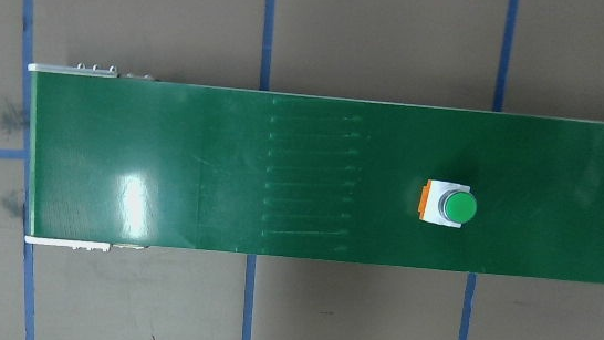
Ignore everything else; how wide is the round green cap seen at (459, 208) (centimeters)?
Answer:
2.6 centimeters.
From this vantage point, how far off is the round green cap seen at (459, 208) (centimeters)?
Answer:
42.6 centimeters.
